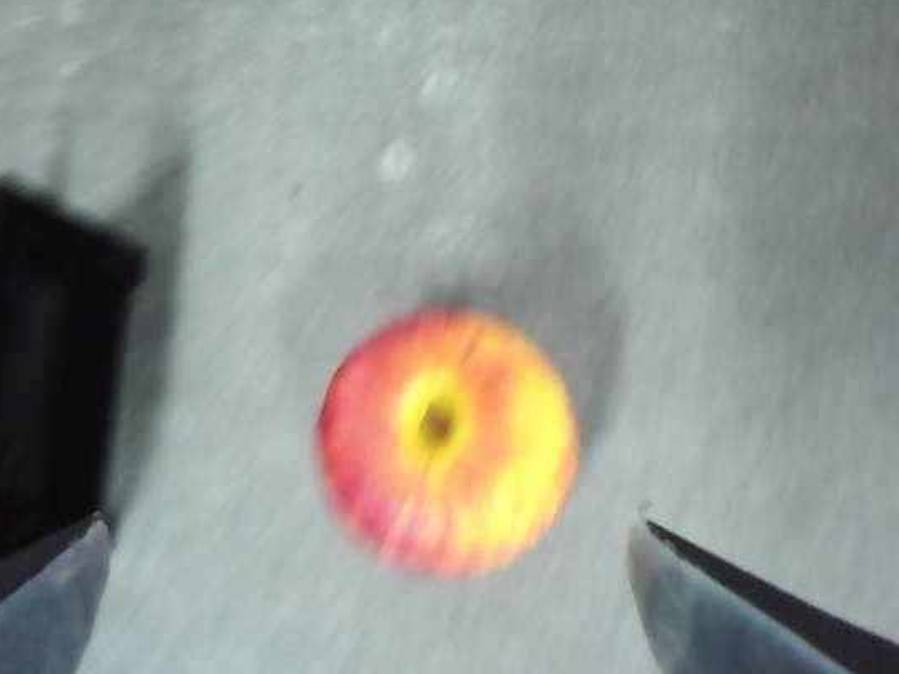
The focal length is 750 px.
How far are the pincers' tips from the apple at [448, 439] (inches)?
2.6
